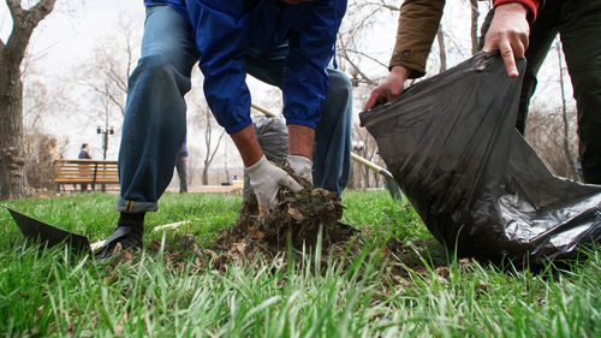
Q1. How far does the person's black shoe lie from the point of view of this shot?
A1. About 1.42m from the camera.

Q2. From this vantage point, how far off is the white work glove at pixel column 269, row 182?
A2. The camera is 1.40m from the white work glove at pixel column 269, row 182.

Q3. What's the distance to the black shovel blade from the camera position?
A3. 1.21m or so.

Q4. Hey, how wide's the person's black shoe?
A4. About 0.09m.

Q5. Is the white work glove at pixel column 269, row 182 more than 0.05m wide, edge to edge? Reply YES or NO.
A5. YES

